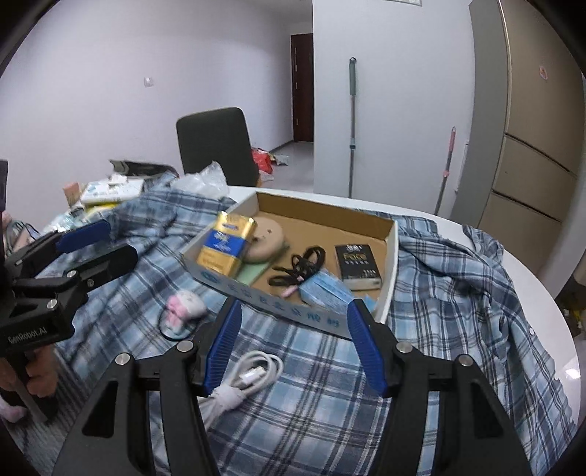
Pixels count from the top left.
Operator: Please tell me the depth of the shallow cardboard box at (388, 289) as seen from the camera.
[A] 34 cm [B] 22 cm
Robot: B
Operator: Let me know the depth of the blue packet at (324, 289).
[A] 23 cm [B] 40 cm
Robot: A
Operator: Which sits closer to the camera, the dark chair at (214, 141) or the gold-blue pack at (225, 249), in this frame?
[A] the gold-blue pack [B] the dark chair
Robot: A
Operator: Which is at less depth: the point at (269, 166) or the black pack at (357, 262)?
[A] the point at (269, 166) [B] the black pack at (357, 262)
Robot: B
